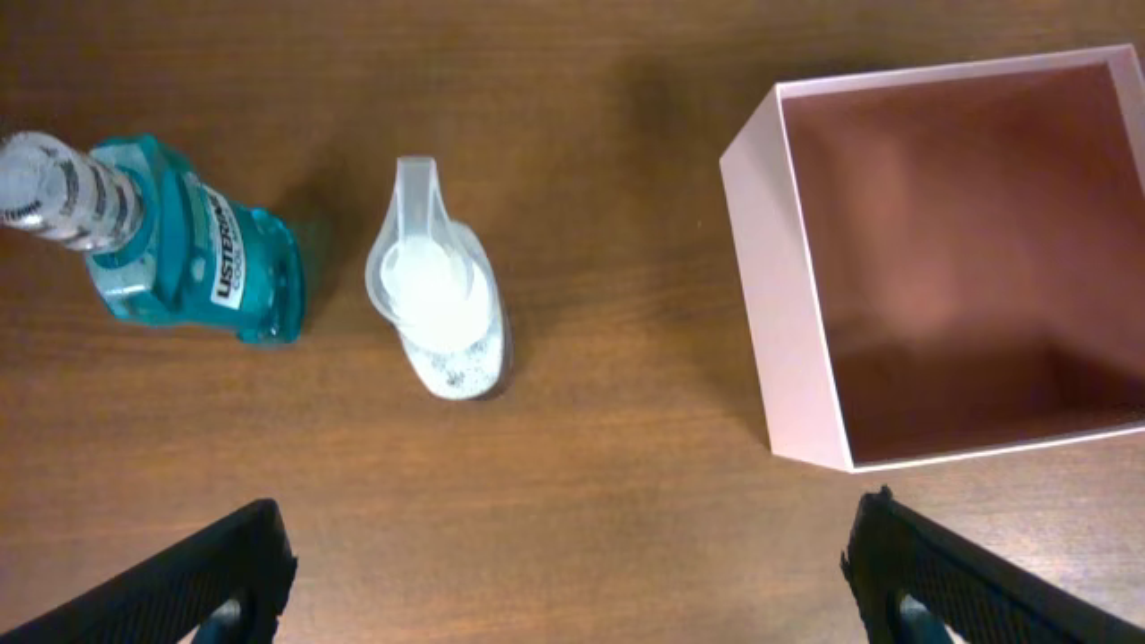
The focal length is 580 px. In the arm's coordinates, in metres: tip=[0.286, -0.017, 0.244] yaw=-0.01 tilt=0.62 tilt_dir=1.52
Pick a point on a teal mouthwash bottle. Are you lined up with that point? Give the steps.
Teal mouthwash bottle: at (192, 253)
Going straight down, the gripper lands at: (558, 451)
Gap right in the image ≈ -0.152 m
Gap up in the image ≈ 0.083 m
Image right, in the arm's axes = (cos(yaw), sin(yaw)) = (cos(-0.01), sin(-0.01)) = (1.000, -0.010)
Image up, in the arm's axes = (-sin(yaw), cos(yaw)) = (0.010, 1.000)
Move = gap right × image right + gap up × image up = -0.152 × (1.000, -0.010) + 0.083 × (0.010, 1.000) = (-0.151, 0.085) m
New position = tip + move = (0.286, -0.017) + (-0.151, 0.085) = (0.135, 0.068) m
Length of the move = √((-0.151)² + 0.085²) = 0.173 m
Lined up (within 0.02 m)? 0.173 ≥ 0.02, so no
